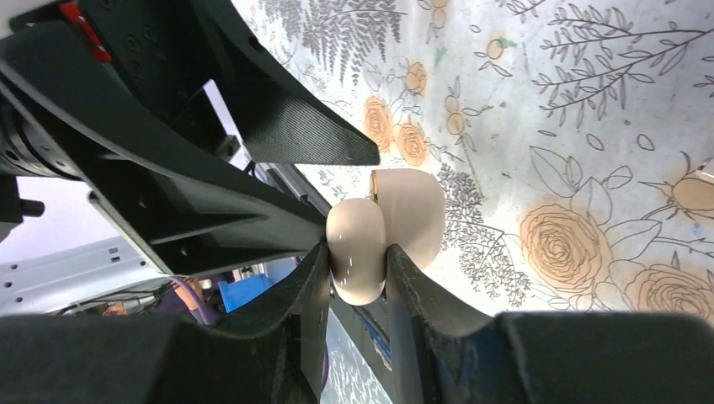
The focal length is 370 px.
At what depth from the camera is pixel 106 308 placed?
72.4 cm

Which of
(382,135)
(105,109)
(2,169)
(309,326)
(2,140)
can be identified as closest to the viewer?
(309,326)

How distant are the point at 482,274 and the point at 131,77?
187 millimetres

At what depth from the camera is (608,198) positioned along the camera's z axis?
0.128 m

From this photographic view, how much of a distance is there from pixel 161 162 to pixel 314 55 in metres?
0.233

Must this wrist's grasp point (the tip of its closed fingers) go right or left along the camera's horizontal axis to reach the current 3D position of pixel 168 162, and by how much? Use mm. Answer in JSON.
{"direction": "left", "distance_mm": 62}

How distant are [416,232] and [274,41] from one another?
1.123 ft

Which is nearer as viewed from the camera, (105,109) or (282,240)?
(105,109)

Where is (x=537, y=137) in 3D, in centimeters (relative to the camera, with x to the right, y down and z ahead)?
(7.2, -2.8, 14.6)

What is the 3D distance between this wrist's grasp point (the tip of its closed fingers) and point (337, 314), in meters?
0.323

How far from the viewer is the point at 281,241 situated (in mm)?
150

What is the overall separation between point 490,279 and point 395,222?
8.3 cm

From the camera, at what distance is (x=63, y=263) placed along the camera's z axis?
372mm

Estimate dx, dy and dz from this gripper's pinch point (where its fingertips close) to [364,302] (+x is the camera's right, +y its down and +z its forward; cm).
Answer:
(0.2, 2.0, -0.4)

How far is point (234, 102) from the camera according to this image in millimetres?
180

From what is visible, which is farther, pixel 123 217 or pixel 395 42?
pixel 395 42

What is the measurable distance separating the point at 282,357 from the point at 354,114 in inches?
9.55

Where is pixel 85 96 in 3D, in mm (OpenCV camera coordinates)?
(-82, -33, 107)

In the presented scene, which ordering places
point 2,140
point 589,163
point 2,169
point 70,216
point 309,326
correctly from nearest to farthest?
point 309,326
point 589,163
point 2,140
point 2,169
point 70,216

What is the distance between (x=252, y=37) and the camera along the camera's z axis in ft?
0.552

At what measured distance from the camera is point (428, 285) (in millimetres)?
96

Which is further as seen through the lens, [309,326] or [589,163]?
[589,163]

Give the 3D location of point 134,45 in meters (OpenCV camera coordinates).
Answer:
(-0.086, -0.061, 0.138)

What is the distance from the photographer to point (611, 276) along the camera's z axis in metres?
0.134

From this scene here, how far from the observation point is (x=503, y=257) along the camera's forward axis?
18.1cm

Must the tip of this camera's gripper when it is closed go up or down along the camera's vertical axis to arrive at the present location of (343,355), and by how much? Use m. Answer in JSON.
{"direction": "down", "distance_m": 0.176}

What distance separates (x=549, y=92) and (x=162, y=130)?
0.140m
